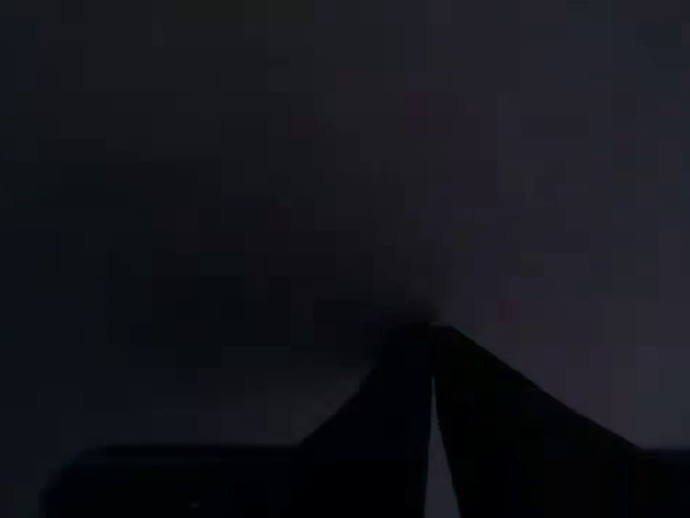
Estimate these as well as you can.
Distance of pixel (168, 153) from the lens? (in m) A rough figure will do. 0.08 m.
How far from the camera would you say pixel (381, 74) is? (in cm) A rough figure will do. 9 cm.
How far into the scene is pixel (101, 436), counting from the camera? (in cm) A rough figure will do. 10 cm.
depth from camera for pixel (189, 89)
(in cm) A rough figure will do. 8 cm.
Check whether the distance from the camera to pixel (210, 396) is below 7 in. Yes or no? Yes.
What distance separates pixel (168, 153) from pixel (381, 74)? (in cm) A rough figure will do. 4 cm.
